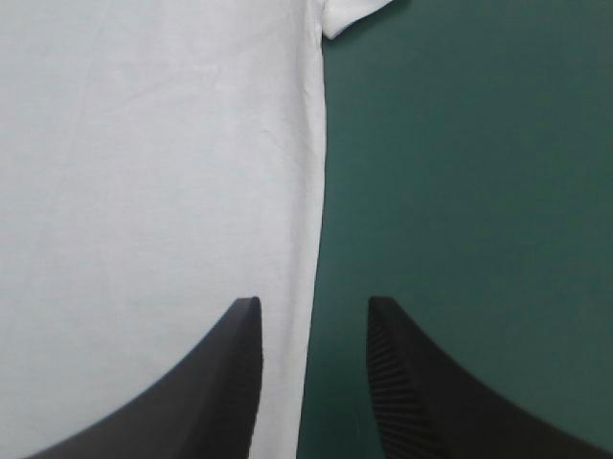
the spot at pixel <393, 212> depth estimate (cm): 27
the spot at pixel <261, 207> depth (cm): 25
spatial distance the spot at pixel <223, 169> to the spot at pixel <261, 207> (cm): 3
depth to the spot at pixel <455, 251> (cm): 26
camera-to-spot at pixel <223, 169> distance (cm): 26
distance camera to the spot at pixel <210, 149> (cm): 27
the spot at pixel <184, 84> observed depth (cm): 29
